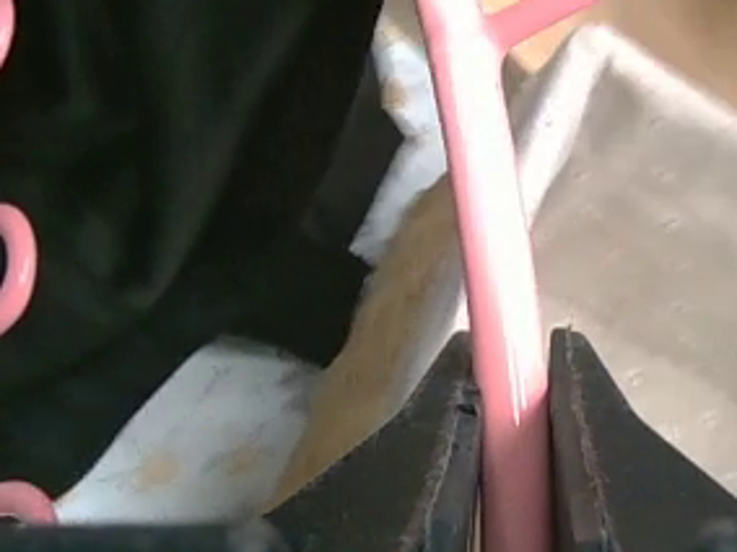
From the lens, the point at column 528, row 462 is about 11.2 cm away.
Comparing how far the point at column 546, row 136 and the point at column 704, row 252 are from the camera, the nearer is the point at column 546, row 136.
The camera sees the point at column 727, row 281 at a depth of 43.9 cm.
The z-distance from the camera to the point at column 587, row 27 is 35.3 cm.
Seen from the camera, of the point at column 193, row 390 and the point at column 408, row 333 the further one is the point at column 193, row 390.
